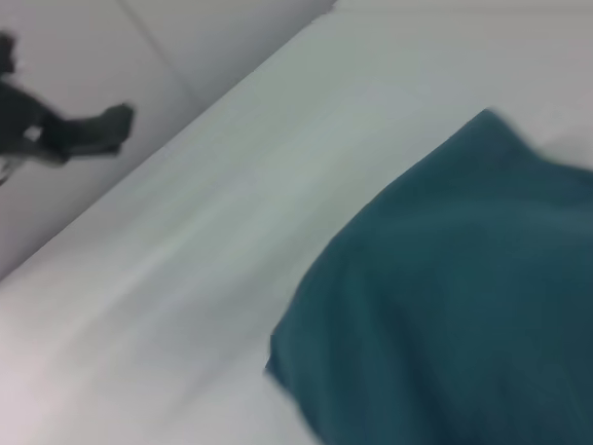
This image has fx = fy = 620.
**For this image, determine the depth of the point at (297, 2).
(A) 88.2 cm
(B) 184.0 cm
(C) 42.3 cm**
A

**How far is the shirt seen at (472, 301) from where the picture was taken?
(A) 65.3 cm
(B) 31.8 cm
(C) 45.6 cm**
B

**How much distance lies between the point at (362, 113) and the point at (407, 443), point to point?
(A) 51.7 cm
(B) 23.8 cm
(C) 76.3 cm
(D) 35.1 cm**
D

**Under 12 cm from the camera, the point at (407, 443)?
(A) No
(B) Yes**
A

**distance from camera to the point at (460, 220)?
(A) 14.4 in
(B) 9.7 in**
A

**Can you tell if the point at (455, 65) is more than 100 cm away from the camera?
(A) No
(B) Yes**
A

